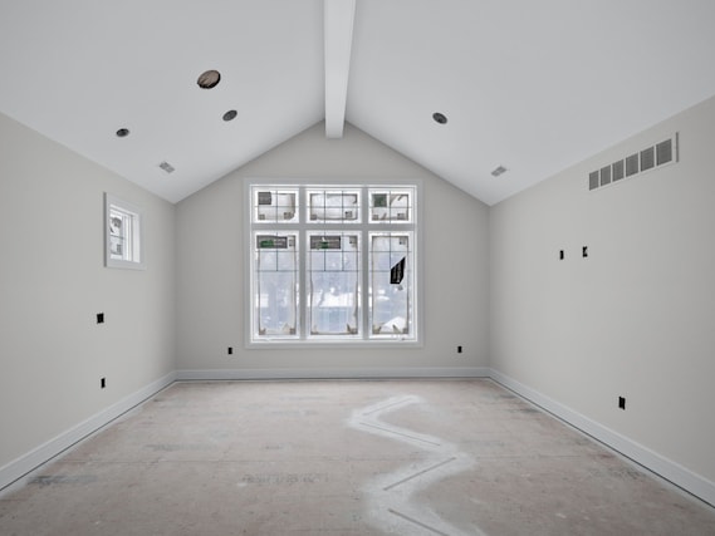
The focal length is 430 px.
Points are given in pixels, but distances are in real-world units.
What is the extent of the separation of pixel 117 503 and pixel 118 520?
0.19 meters

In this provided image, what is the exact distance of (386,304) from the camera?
5929mm

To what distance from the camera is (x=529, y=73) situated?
3.25 m

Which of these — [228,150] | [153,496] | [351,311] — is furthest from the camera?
[351,311]

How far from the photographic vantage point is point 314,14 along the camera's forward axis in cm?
347

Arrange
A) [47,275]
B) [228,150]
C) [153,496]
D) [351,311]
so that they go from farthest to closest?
[351,311] > [228,150] > [47,275] > [153,496]

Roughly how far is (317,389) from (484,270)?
275 centimetres

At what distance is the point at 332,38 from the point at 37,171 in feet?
8.17

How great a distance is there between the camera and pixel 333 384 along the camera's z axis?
535 cm

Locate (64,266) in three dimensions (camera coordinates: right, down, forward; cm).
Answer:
(-234, -1, 330)

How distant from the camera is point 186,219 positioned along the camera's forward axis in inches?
221

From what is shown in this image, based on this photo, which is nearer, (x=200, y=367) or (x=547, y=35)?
(x=547, y=35)

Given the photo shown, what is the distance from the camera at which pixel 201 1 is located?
9.26 feet

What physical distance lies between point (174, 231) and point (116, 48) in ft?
10.1

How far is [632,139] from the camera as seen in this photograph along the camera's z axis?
327 centimetres

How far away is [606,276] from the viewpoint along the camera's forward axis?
3555 mm

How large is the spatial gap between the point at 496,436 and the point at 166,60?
3981 millimetres

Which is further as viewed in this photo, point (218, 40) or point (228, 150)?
point (228, 150)

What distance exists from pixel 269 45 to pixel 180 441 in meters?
3.40

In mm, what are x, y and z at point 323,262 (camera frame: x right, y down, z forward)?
(-475, -70, 5868)

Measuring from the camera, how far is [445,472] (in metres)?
2.95

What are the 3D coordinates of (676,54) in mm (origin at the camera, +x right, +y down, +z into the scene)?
(1815, -1218, 2512)

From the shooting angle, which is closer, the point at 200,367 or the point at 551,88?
the point at 551,88
